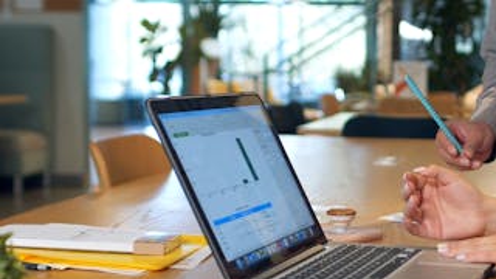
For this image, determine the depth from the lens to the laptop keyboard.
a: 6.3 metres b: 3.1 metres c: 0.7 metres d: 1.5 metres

d

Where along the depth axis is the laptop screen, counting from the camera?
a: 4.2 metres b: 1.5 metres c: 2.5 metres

b

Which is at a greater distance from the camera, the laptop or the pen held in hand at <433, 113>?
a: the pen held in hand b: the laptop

a

